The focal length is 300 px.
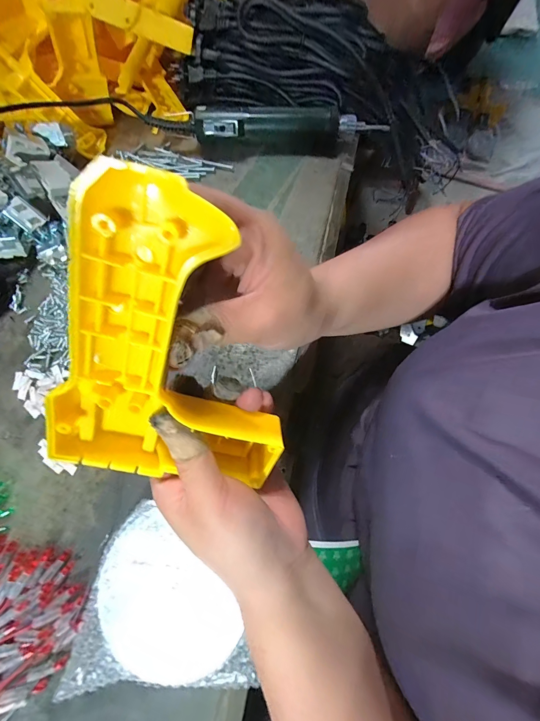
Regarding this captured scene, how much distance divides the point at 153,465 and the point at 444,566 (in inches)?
6.74

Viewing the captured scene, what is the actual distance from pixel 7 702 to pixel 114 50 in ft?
2.262

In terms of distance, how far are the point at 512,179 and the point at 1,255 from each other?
2140mm

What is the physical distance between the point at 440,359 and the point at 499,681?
0.169 metres

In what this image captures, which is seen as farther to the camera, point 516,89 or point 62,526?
point 516,89

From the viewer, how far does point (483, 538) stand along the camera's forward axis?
15.7 centimetres

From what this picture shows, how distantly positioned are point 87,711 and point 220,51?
668 millimetres

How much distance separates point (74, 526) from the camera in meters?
0.268

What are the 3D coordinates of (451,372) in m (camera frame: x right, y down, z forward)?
(0.122, 0.008, 0.204)

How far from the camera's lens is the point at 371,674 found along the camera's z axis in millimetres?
182

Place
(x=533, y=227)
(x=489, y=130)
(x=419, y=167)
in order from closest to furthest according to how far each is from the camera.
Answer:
(x=533, y=227) → (x=419, y=167) → (x=489, y=130)

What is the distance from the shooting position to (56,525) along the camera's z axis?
266 mm

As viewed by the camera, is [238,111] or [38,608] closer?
[38,608]

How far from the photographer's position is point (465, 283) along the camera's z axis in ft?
0.856

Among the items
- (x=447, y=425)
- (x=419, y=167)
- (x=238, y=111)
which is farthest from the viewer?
(x=419, y=167)

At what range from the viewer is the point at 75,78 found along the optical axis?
379mm

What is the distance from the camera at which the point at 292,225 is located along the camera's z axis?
0.374 meters

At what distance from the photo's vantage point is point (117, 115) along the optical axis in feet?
1.400

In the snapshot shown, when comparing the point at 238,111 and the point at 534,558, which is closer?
the point at 534,558

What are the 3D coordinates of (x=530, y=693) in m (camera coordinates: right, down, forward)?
(0.108, 0.139, 0.127)

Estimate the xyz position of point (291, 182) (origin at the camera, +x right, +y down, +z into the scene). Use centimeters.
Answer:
(2.8, -22.7, 39.0)

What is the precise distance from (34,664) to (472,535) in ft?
1.048

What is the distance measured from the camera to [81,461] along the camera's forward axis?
16.7 cm
